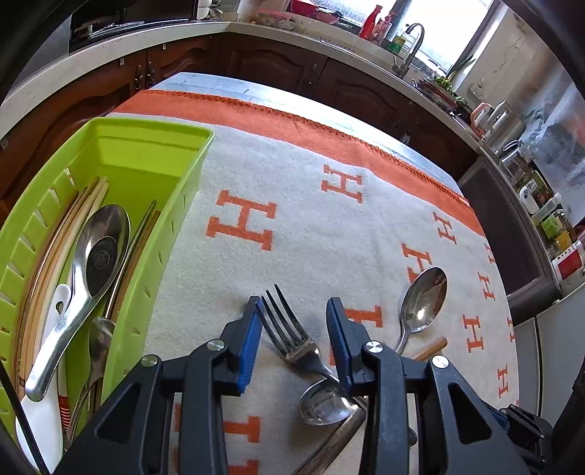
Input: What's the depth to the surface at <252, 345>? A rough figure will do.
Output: Approx. 89 mm
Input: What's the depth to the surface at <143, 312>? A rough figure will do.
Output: Approx. 87 mm
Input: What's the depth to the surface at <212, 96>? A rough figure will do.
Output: Approx. 242 mm
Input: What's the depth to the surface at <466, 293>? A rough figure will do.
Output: Approx. 210 mm
